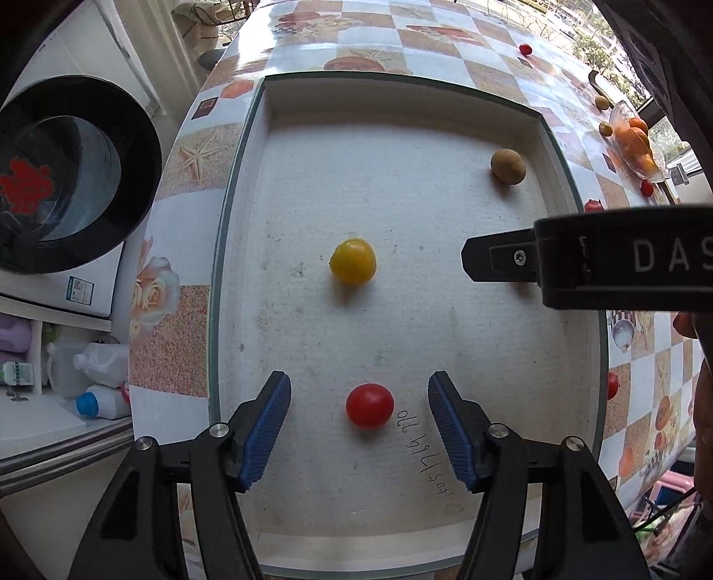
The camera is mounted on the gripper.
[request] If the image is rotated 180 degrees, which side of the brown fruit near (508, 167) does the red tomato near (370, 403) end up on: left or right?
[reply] right
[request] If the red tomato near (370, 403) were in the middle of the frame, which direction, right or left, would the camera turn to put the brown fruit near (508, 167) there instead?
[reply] right
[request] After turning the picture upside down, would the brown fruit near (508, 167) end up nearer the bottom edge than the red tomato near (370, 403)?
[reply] yes
